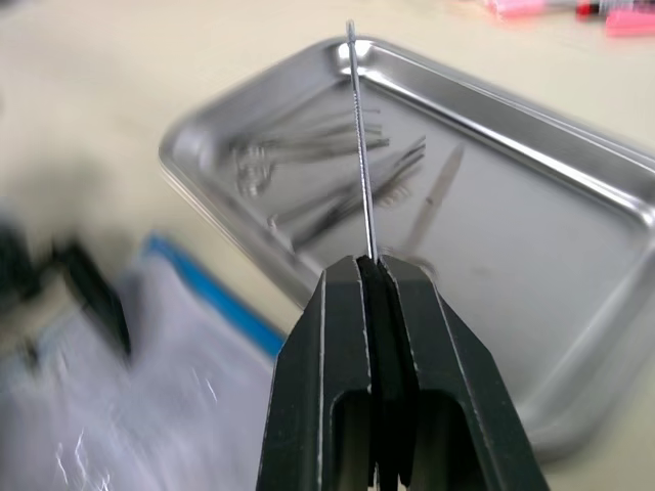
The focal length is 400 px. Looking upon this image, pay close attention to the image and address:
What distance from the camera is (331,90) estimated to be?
0.35 meters

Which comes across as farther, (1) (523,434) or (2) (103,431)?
(2) (103,431)

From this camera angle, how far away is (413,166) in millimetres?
273

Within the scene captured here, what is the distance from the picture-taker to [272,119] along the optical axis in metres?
0.33

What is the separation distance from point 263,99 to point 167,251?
0.15 meters

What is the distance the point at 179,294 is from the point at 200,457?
90 millimetres

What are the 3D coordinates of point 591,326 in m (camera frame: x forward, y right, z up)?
(0.206, 0.136, -0.044)

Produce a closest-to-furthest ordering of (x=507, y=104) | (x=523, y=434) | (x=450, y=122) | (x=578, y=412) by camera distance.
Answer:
(x=523, y=434) < (x=578, y=412) < (x=507, y=104) < (x=450, y=122)

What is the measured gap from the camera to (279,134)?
1.042ft

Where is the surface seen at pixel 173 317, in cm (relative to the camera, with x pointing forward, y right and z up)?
(22.4, -8.5, -4.2)

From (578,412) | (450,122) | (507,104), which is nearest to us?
(578,412)

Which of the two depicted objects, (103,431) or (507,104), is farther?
(507,104)

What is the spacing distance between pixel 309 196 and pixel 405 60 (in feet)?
0.43

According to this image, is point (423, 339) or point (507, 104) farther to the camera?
point (507, 104)

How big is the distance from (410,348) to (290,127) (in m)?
0.28

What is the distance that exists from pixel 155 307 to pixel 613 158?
27.4cm

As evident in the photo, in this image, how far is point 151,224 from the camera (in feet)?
0.90

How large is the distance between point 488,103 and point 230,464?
0.846ft

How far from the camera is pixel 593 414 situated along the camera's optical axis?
17.4 cm

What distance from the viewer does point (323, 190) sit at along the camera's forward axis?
0.28 m

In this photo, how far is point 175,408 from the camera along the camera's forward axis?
0.19m

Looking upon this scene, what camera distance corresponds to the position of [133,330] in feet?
0.73

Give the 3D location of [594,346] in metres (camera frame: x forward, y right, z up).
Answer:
(0.200, 0.134, -0.052)
